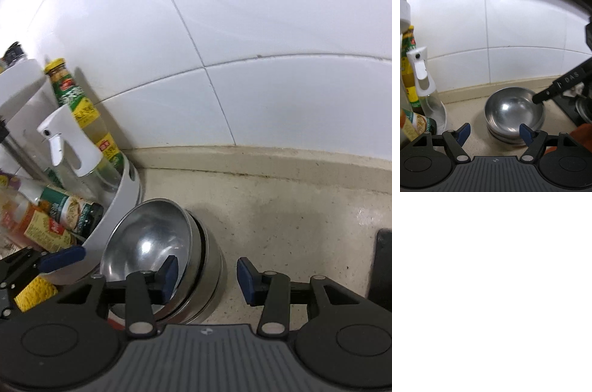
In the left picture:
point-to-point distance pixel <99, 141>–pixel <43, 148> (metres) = 0.103
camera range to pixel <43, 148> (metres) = 0.313
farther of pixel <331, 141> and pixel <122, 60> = pixel <122, 60>
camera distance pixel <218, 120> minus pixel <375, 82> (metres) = 0.150
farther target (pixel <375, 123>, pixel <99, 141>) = pixel <99, 141>
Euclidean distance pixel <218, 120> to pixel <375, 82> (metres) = 0.204
